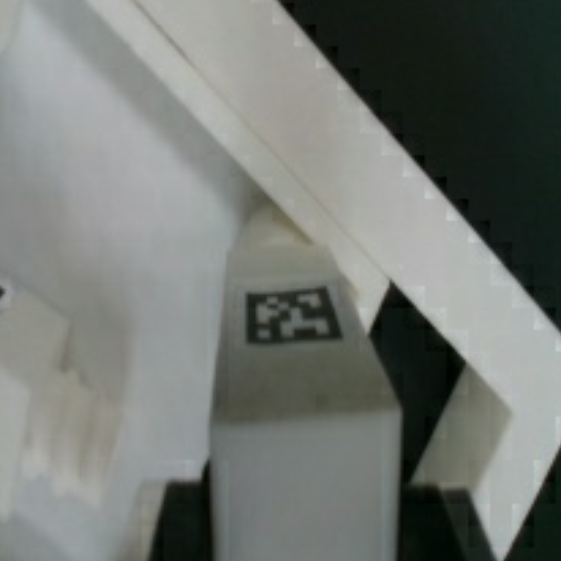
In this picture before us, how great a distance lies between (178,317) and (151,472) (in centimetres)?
4.0

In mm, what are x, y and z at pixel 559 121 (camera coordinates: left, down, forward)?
(-100, -32, 155)

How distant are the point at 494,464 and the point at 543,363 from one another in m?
0.024

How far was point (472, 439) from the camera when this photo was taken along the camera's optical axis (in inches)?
6.06

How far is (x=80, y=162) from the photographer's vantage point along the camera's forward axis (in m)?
0.148

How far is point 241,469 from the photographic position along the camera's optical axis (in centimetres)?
6.7

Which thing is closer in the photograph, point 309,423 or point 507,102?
point 309,423

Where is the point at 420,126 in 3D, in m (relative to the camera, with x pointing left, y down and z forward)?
(-0.050, -0.031, 0.153)

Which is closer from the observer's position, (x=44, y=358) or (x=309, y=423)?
(x=309, y=423)

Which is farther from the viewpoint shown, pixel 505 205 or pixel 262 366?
pixel 505 205

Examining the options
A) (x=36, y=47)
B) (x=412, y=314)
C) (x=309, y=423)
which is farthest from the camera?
(x=412, y=314)

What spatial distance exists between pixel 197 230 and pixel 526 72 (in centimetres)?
12.0

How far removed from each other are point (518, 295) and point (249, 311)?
0.301 ft

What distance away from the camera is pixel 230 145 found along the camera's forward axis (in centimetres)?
12.3

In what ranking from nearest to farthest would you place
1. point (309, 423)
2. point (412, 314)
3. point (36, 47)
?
1. point (309, 423)
2. point (36, 47)
3. point (412, 314)

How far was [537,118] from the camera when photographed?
155 millimetres

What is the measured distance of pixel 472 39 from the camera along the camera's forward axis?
0.487ft

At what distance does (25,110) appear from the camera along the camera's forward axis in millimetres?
144

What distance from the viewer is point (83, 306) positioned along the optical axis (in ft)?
0.517

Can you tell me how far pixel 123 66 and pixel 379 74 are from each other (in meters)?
0.087

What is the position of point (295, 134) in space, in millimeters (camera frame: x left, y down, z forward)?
(-4, -23, 122)

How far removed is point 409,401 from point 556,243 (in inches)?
2.52

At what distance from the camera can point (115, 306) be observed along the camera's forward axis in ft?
0.519
